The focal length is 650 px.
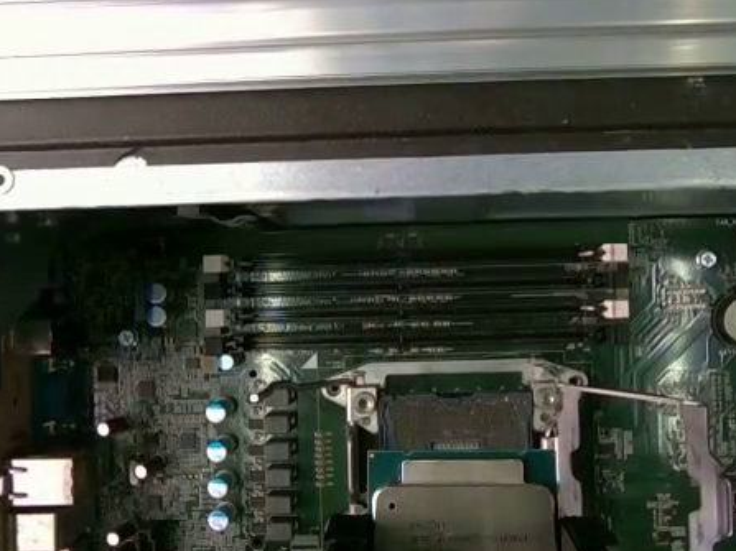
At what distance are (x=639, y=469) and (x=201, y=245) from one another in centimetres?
19.3

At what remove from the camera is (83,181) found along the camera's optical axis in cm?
11.3

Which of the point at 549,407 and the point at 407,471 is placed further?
the point at 549,407

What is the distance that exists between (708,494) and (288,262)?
0.547ft

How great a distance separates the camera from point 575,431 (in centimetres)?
23.5

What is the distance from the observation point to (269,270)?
10.18 inches

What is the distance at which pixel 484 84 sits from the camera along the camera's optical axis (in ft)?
0.343

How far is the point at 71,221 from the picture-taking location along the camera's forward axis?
0.217 metres

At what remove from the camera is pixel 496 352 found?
0.250 m

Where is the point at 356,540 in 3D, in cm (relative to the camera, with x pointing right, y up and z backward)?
(-0.2, -5.6, -13.9)

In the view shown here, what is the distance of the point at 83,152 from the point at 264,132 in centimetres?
3.1

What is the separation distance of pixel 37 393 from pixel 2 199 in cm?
16.7

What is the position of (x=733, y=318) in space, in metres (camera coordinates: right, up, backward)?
(0.139, -0.016, -0.236)

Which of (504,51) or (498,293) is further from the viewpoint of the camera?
(504,51)

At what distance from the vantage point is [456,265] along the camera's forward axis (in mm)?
252

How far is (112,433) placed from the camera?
0.259m

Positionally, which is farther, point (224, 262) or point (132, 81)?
point (132, 81)

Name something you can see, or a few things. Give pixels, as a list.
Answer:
- cpu cover (697,479)
- thin locking lever (631,395)
